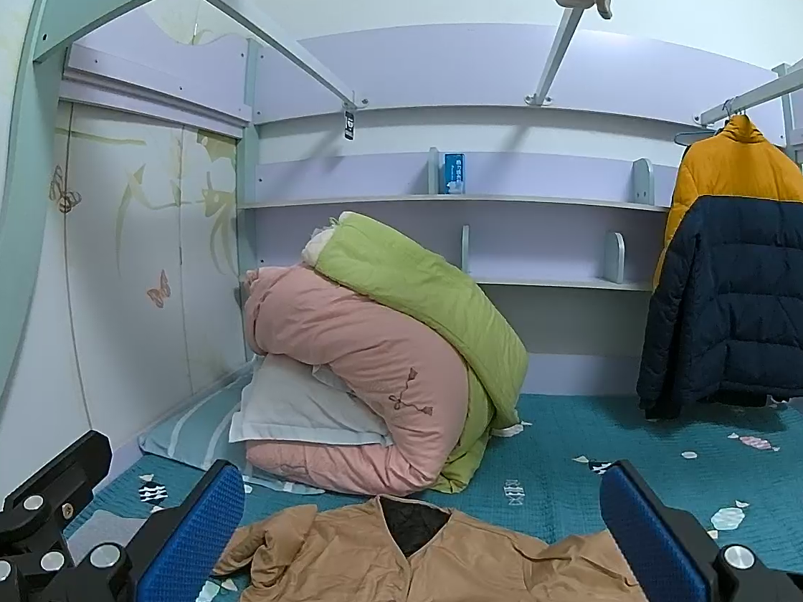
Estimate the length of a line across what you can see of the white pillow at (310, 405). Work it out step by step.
True size ≈ 15.6 cm
Opposite edges: (310, 441), (312, 370)
Size in pixels = sqrt((312 - 310)^2 + (441 - 370)^2) = 71 px
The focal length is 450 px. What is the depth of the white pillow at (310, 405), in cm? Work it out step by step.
Distance = focal length * true size / size in pixels = 450 * 15.6 / 71 = 98.9 cm
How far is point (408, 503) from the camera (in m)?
0.842
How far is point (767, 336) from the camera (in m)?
0.932
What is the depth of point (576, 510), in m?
0.836
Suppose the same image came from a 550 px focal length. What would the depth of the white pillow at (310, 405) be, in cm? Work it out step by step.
Distance = focal length * true size / size in pixels = 550 * 15.6 / 71 = 120.8 cm
